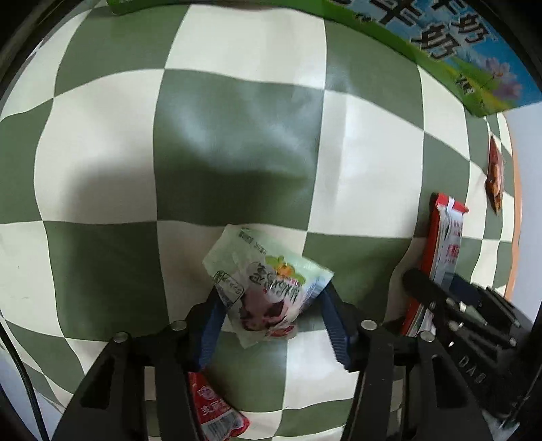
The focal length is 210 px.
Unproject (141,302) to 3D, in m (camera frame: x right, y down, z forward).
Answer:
(-0.079, 0.044, 0.100)

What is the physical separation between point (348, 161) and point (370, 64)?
0.237 feet

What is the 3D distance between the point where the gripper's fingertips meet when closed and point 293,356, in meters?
0.060

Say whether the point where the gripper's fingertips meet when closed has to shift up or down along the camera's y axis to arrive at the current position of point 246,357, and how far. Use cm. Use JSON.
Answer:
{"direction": "down", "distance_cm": 5.5}

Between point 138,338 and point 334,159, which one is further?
point 334,159

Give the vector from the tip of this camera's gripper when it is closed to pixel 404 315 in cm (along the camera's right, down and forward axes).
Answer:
(10.8, 3.7, 0.6)

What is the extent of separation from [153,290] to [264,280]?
6.6 cm

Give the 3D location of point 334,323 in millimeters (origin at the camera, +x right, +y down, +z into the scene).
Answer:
(29, 45, 88)

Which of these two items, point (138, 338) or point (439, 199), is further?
point (439, 199)

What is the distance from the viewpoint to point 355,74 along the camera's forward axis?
3.57 inches

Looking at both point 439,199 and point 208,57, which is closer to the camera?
point 208,57

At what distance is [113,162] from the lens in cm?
7.7

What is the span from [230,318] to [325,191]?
0.082 m

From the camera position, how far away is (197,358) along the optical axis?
2.42 inches

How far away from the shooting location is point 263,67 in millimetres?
81

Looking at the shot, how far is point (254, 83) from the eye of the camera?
0.272 ft

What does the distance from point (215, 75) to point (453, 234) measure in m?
0.178

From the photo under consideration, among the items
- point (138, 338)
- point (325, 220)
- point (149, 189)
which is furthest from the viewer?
point (325, 220)

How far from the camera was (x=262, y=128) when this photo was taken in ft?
0.301

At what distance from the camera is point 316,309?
0.122 meters

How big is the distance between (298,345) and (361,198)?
0.105 metres

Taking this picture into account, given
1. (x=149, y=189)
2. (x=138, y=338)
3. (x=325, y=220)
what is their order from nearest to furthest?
(x=138, y=338) → (x=149, y=189) → (x=325, y=220)

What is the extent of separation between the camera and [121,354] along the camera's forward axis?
52 millimetres

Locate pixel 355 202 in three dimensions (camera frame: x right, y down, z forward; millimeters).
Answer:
(46, -15, 109)

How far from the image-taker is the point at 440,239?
113 millimetres

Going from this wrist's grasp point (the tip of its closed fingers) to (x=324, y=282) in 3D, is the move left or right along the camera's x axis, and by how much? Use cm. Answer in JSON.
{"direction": "right", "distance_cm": 2.6}

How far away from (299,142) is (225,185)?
0.042 m
